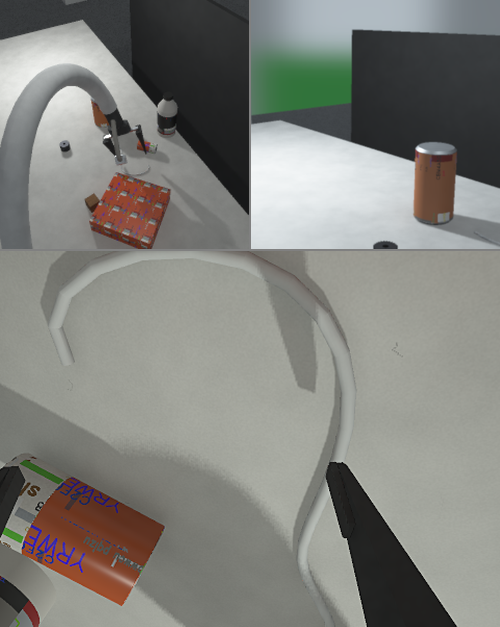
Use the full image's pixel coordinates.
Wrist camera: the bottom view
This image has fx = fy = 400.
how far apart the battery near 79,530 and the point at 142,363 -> Estimated: 6.2cm.
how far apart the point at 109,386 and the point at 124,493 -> Estimated: 4.9cm.
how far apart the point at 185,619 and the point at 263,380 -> Estimated: 14.4cm.
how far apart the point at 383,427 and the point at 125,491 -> Estimated: 10.0cm.
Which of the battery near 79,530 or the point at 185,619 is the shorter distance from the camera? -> The battery near 79,530, by the look of it.
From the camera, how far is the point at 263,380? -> It's about 11.5cm away.
